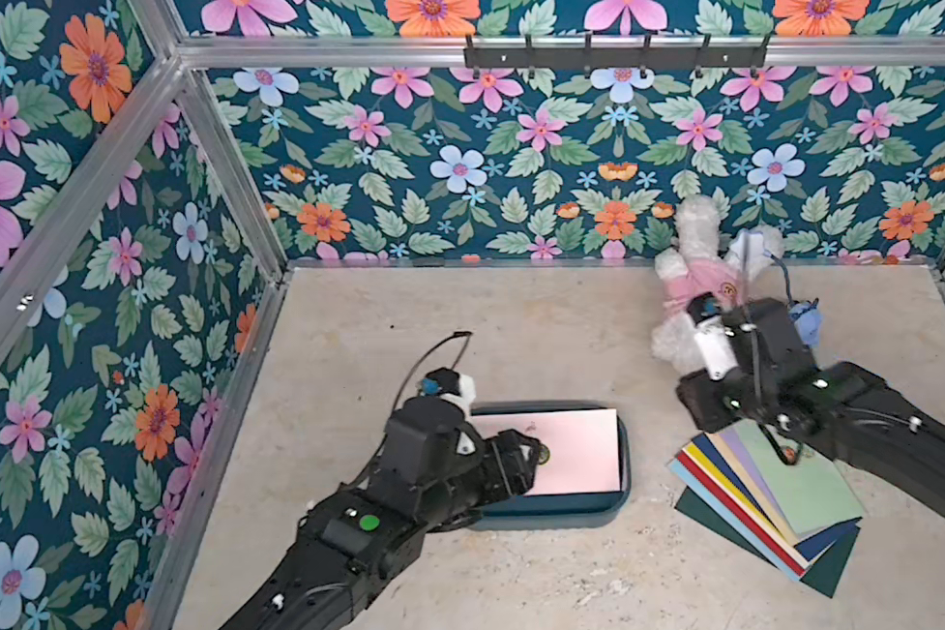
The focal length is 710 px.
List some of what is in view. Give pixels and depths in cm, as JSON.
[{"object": "dark green envelope", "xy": [825, 579], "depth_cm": 88.7}, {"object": "red envelope", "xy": [688, 462], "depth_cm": 97.9}, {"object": "navy blue envelope", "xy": [809, 548], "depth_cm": 89.5}]
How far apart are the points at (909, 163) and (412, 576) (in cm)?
95.0
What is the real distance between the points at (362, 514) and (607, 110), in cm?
69.7
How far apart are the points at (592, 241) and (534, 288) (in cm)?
13.4
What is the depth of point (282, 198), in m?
1.157
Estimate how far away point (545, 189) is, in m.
1.150
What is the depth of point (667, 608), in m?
0.863
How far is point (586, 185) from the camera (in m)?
1.142
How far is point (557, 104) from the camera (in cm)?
102.9
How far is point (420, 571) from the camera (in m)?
0.897
